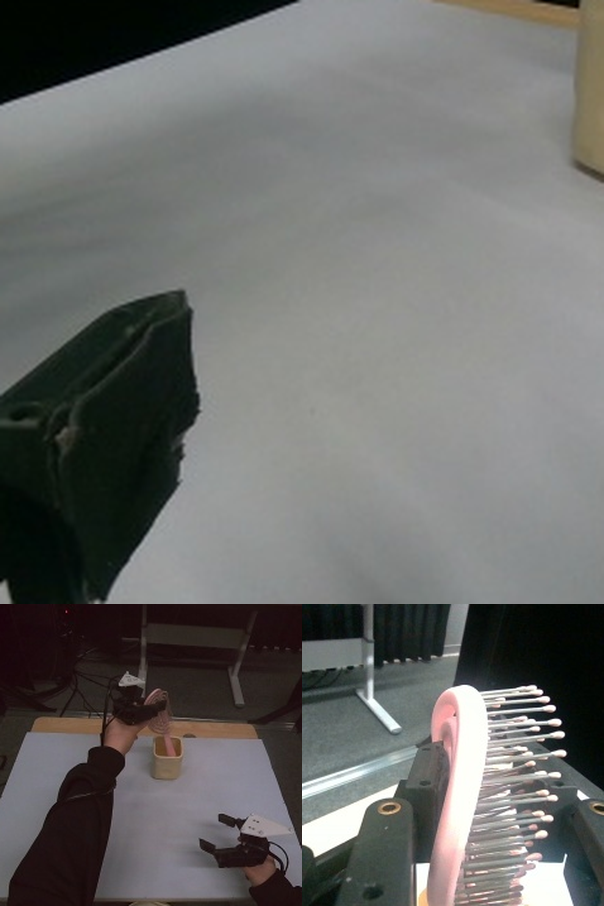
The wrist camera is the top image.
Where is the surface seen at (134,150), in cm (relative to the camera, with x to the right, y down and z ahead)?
(-11.1, -10.2, 42.2)

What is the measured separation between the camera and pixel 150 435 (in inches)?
3.34

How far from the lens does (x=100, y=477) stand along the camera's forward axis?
75mm

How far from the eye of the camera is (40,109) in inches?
20.19

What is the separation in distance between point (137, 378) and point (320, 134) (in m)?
0.331

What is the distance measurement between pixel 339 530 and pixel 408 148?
240 millimetres

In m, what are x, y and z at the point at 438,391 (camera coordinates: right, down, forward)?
(0.051, 0.033, 0.218)

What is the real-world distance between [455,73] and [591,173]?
0.528 ft

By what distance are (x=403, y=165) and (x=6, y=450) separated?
0.996 ft

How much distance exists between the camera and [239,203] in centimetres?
34.4

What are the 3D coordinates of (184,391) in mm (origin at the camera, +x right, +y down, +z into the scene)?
(-17, 13, 93)

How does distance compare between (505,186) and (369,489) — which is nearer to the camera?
(369,489)

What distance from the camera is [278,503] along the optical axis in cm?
20.1

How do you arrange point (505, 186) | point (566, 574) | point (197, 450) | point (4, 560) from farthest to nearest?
point (505, 186) > point (197, 450) > point (566, 574) > point (4, 560)

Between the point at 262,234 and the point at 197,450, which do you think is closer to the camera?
the point at 197,450

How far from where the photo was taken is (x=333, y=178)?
34.5 centimetres

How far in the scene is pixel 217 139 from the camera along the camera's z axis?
0.411 metres

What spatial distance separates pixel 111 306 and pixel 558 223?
0.216 metres

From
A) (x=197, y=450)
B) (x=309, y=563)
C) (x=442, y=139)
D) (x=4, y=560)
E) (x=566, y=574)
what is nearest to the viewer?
(x=4, y=560)

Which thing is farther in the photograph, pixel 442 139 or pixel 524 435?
pixel 442 139

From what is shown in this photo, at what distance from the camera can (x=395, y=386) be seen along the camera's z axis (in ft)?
0.737

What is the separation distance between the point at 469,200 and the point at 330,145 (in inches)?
4.31

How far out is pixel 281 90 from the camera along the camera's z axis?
0.453 metres
